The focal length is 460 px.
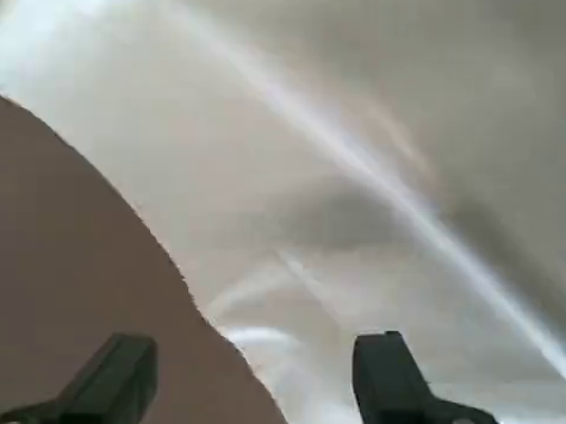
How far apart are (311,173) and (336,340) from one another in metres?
0.104

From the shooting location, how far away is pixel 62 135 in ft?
0.976

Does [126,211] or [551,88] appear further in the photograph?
[126,211]

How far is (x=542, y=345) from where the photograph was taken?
21.4 centimetres

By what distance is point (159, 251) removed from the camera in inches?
12.06

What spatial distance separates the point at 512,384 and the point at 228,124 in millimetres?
194

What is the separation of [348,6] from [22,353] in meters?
0.393

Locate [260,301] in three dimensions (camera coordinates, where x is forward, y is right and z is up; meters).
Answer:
(0.285, -0.014, -0.055)

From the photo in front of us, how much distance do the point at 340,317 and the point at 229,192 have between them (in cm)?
9.4

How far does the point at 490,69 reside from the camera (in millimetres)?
173

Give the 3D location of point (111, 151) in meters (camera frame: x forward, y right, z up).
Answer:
(0.285, -0.106, 0.037)

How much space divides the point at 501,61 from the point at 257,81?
10.7 cm

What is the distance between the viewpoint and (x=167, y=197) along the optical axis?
28.1 centimetres

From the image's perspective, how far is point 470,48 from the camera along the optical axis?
173 mm

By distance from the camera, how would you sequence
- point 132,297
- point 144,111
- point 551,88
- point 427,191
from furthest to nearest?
point 132,297 → point 144,111 → point 427,191 → point 551,88

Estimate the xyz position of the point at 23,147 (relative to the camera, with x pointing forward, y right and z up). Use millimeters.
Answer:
(321, -182, 46)

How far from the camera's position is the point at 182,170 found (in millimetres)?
267

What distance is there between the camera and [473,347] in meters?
0.231

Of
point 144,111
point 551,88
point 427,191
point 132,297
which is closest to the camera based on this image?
point 551,88

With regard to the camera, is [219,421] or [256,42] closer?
[256,42]

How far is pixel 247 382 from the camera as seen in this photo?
1.068 feet

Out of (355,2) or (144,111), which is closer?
(355,2)

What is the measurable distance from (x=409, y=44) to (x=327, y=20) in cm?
3.7
